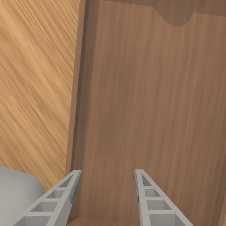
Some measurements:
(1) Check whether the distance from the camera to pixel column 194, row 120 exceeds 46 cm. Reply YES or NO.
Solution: NO.
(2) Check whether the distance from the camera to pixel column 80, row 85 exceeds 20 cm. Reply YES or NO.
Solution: YES.
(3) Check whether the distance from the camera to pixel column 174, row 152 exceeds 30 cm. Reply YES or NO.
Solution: NO.
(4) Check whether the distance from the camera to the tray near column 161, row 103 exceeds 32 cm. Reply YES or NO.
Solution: NO.
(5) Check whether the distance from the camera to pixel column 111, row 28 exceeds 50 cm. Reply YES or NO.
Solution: NO.
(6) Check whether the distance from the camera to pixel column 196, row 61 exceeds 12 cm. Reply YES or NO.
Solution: YES.
